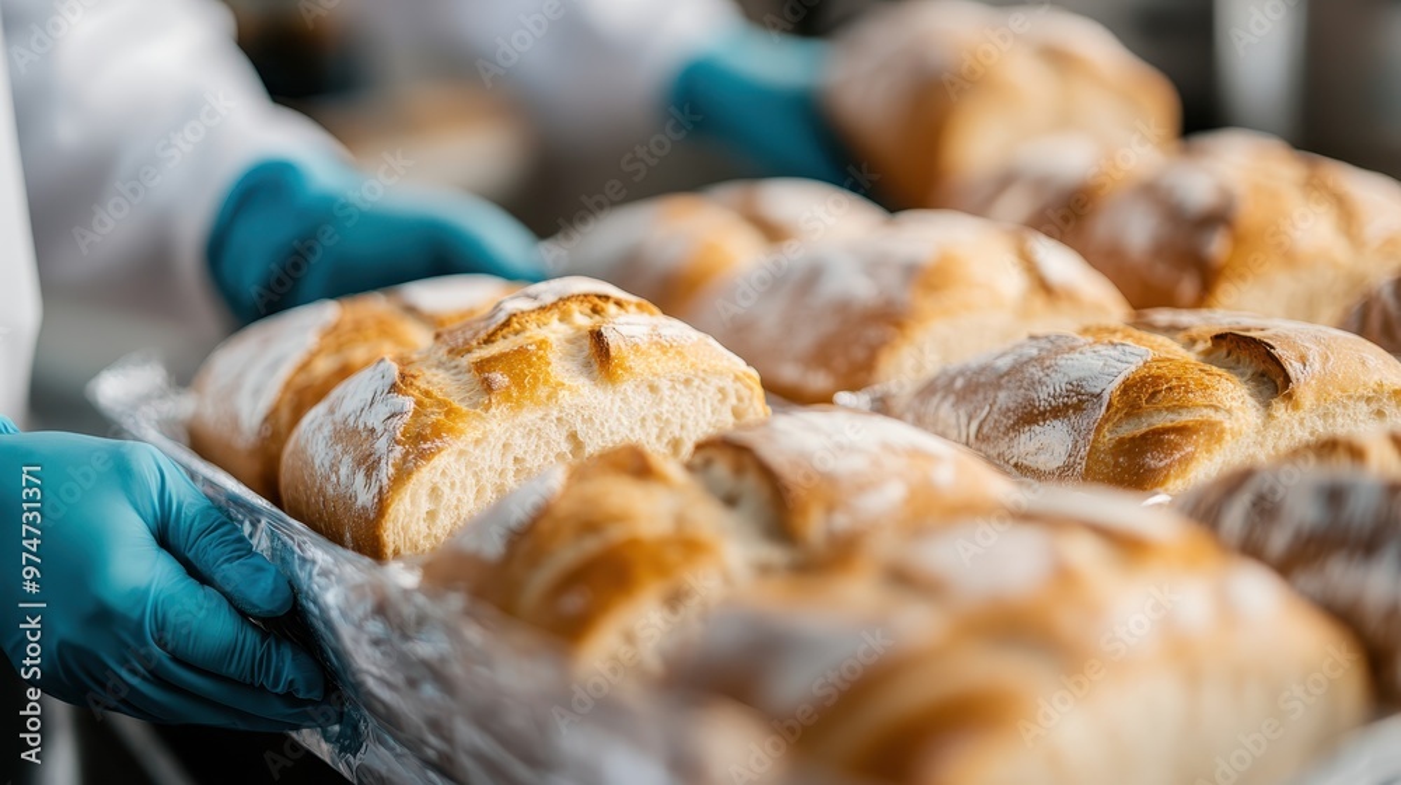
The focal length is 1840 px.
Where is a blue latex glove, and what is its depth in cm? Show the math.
Location: (350, 236)
Edge pixels: (210, 239), (530, 233)
Size in pixels = √((530 − 210)² + (239 − 233)²) = 320 px
True size ≈ 14.3 cm
Distance from the camera = focal length × true size ÷ size in pixels = 1840 × 14.3 ÷ 320 = 82.2 cm
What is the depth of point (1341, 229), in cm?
72.8
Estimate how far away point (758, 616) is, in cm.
41.6
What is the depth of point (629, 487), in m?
0.469
